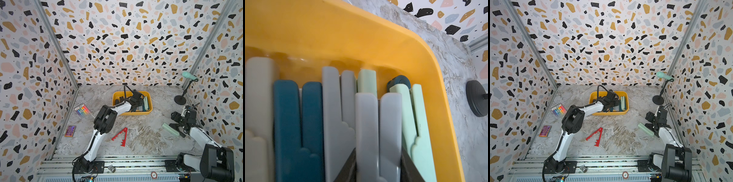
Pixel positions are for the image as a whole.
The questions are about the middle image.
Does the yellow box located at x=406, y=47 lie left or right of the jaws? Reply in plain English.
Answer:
To center on the yellow box located at x=406, y=47, the arm must translate right.
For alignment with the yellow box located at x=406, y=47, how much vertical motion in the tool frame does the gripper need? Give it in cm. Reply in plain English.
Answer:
For the arm to point straight at the yellow box located at x=406, y=47, its up/down shift in the gripper's own frame is 8.0 cm up.
